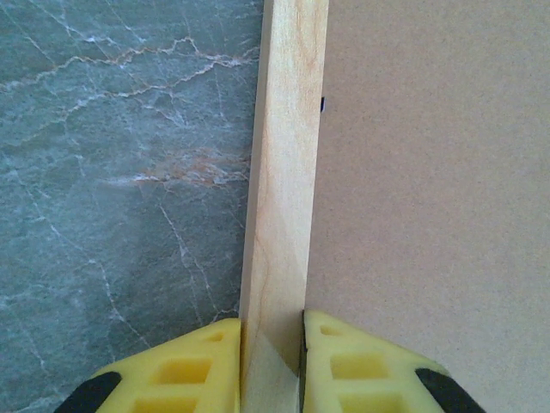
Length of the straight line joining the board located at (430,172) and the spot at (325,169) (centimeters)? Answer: around 4.0 cm
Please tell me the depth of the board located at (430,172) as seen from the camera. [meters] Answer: around 0.118 m
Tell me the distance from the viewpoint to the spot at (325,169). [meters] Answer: around 0.107 m
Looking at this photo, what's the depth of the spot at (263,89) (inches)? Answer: around 3.7 in
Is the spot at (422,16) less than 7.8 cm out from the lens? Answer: no
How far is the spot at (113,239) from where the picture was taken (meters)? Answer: around 0.091 m
